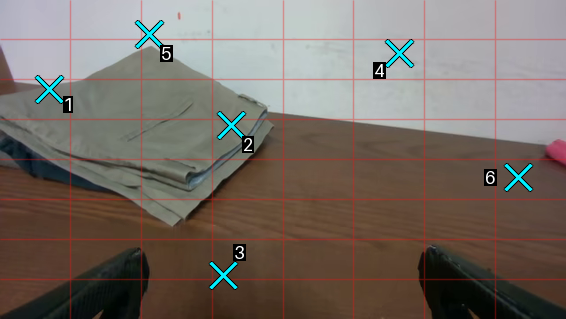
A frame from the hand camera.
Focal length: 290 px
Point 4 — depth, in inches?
21.3
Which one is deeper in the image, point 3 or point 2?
point 2
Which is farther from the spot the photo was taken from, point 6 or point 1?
point 6
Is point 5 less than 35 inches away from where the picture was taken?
Yes.
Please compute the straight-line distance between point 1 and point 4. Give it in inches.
22.5
